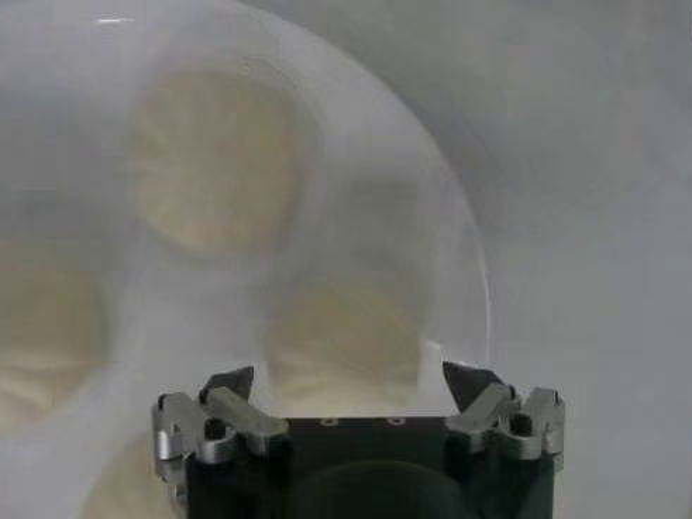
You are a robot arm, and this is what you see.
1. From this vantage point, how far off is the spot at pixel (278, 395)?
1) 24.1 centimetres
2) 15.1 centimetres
1
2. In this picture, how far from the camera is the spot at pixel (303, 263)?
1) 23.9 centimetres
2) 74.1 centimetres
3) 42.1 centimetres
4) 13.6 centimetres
1
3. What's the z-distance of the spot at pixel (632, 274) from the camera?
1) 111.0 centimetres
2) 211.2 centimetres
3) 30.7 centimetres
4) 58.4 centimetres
3
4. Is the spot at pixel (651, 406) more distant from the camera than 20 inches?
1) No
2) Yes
1
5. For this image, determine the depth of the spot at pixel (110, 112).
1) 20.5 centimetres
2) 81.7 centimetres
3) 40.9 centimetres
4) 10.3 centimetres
1
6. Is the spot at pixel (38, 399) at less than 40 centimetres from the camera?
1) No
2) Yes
2
